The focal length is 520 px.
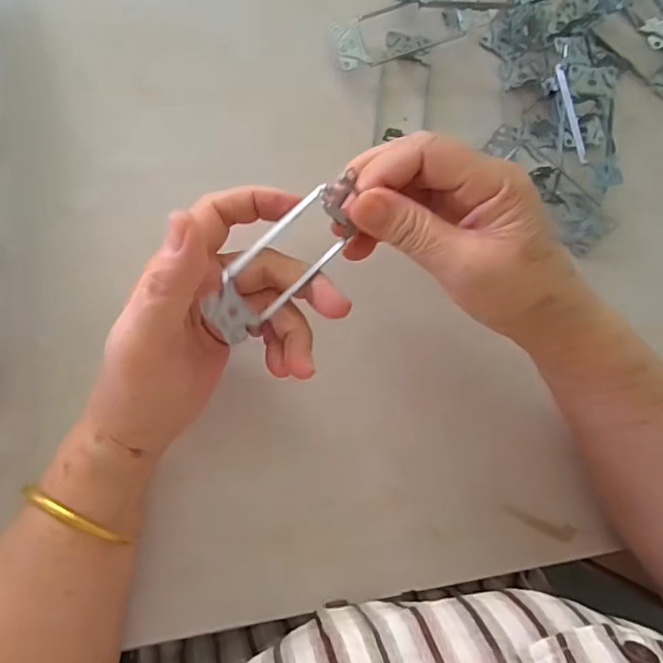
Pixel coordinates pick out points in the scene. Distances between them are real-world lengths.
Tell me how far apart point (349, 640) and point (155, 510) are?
5.08 inches

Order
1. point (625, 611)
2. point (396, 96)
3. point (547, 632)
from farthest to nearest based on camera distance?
point (625, 611) → point (396, 96) → point (547, 632)

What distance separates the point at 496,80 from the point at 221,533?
361 millimetres

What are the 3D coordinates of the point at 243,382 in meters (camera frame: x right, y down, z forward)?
(-0.055, 0.031, 0.322)

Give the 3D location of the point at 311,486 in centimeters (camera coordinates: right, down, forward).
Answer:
(-1.3, 9.4, 33.3)

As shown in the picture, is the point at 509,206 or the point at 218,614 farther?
the point at 218,614

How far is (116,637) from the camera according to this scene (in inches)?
11.52

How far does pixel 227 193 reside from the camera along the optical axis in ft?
0.860

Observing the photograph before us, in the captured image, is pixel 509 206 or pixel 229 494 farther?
pixel 229 494

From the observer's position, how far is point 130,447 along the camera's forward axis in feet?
0.840

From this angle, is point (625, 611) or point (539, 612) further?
point (625, 611)

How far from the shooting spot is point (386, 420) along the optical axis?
342mm

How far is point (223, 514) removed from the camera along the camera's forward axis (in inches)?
12.61

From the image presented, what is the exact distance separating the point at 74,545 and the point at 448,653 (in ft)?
0.593

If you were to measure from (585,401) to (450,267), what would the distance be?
0.117 m

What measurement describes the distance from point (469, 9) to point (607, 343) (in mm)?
244

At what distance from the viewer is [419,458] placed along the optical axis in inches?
13.80

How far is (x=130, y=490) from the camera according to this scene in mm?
267

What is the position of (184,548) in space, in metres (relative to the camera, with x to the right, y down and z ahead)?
(-0.087, 0.126, 0.312)

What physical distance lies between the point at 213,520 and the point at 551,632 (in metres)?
0.181

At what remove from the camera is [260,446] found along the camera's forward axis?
32.8 centimetres

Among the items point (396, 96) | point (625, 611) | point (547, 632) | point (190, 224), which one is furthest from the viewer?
point (625, 611)

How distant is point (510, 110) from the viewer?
381mm
